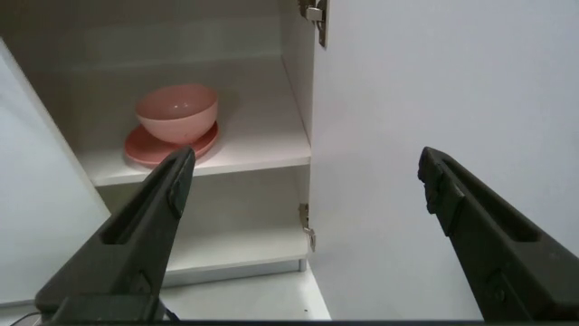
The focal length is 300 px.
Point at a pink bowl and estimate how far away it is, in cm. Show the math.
Position in the image: (177, 109)
Edge pixels: (137, 114), (216, 114)
Span in pixels = 216 - 137 = 79 px
Physical span ≈ 13.8 cm
Distance = focal length * physical span / span in pixels = 300 * 13.8 / 79 = 52.4 cm
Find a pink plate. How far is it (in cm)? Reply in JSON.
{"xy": [147, 149], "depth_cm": 51.3}
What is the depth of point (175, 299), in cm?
73.3
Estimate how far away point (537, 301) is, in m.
0.065
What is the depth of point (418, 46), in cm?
20.6
